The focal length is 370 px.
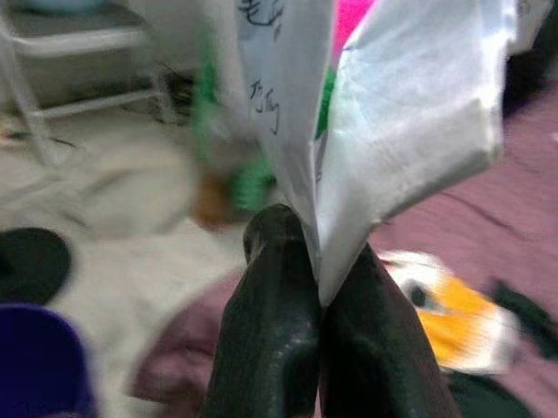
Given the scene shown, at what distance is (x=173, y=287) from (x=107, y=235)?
0.244m

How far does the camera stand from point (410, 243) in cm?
50.7

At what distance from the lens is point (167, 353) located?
1.430ft

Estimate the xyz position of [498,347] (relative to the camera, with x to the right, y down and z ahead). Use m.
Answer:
(0.232, 0.147, 0.399)

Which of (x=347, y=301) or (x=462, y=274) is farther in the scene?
(x=462, y=274)

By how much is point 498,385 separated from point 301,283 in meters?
0.406

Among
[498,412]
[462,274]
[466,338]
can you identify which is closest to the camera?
[498,412]

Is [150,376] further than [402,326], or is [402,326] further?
[150,376]

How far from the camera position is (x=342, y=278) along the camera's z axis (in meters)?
0.062

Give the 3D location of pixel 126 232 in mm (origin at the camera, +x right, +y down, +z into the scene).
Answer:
(-404, 64, 993)

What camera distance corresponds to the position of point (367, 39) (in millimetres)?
62

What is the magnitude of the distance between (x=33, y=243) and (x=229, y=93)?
0.625m

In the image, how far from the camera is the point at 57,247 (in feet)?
3.008

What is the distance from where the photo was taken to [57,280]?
34.02 inches

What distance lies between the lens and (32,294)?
835mm

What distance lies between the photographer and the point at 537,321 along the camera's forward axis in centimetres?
43.3

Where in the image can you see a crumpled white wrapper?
(397, 110)

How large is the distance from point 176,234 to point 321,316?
3.242 ft
